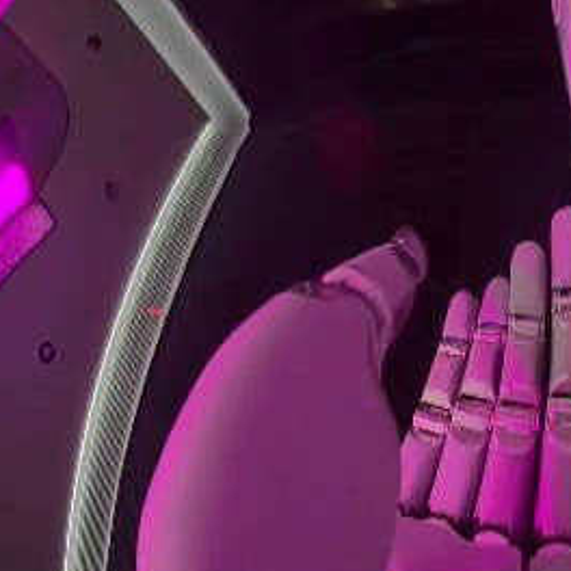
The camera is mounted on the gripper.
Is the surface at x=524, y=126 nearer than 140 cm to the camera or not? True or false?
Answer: True
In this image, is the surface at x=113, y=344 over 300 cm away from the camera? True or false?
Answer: False
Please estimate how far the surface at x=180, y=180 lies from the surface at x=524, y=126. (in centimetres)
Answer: Roughly 160.6 cm.
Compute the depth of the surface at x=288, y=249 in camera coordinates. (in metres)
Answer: 0.991 m.
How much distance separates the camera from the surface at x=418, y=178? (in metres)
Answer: Around 0.749 m.
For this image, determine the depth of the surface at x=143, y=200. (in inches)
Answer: That's 58.5 in.
